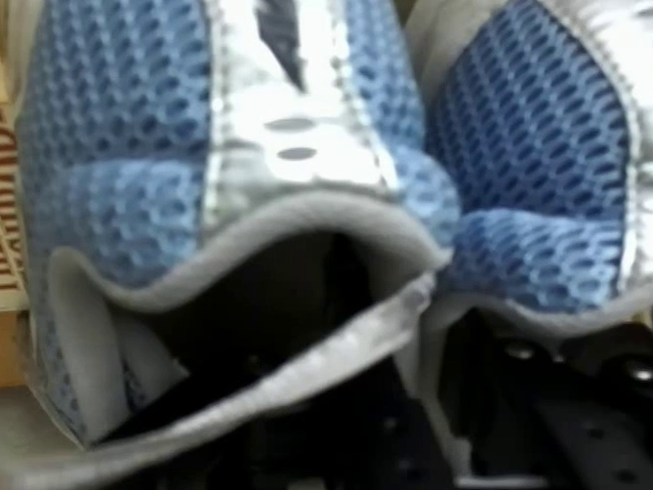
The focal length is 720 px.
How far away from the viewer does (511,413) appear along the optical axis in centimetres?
11.3

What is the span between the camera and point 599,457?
0.10 metres

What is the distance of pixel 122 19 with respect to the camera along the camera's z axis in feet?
0.32

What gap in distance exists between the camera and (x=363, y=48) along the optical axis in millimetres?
102

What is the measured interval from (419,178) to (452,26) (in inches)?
2.20

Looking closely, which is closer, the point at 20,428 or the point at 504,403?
the point at 504,403

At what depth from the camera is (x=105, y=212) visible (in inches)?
3.59

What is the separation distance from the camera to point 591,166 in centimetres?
11.5

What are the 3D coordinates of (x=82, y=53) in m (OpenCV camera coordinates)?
(-0.035, -0.028, 0.100)

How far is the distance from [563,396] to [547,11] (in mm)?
65

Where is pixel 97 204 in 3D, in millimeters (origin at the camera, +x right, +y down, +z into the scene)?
(-30, -5, 92)

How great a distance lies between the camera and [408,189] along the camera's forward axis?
0.10 m

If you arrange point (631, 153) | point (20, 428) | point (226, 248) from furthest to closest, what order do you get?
point (20, 428)
point (631, 153)
point (226, 248)

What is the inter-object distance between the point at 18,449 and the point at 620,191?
0.32m

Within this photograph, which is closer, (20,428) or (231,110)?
(231,110)

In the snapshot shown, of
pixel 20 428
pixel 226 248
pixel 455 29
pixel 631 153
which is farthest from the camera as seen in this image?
pixel 20 428

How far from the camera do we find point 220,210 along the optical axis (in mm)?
88

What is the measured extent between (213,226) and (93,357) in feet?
0.14

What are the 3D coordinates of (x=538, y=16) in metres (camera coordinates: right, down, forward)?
(0.036, -0.040, 0.128)

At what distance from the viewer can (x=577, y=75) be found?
0.12 m

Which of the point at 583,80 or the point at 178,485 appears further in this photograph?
the point at 583,80

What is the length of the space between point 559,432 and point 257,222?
50 millimetres
